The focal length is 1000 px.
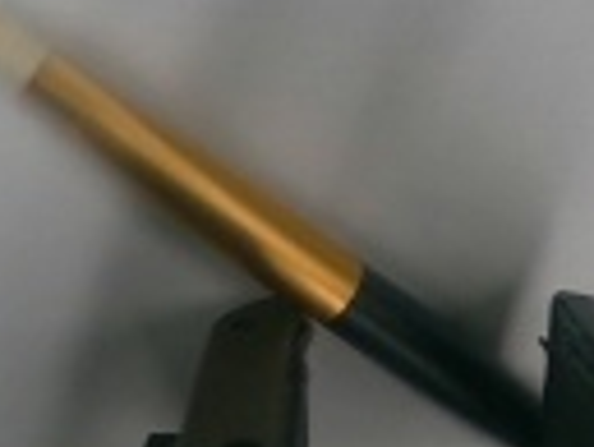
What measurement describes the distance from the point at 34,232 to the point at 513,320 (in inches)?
2.10

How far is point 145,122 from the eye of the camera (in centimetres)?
9.8

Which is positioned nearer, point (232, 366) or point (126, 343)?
point (232, 366)

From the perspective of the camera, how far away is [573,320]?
105 mm

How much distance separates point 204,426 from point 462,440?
0.06m

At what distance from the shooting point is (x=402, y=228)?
0.11 meters

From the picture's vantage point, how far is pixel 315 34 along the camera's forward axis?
97 mm

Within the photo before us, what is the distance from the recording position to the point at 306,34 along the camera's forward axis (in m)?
0.10

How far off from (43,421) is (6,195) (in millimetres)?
27

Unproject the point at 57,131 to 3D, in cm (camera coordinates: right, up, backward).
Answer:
(-2.3, 0.9, -9.8)

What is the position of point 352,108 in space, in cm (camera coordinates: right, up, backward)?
(0.6, 1.1, -10.1)

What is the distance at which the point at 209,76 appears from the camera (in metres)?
0.10

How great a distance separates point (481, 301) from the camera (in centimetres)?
11.2

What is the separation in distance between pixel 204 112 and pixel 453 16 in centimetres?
2.6

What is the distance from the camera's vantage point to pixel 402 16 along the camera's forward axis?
0.321ft

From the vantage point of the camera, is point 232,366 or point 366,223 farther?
point 366,223
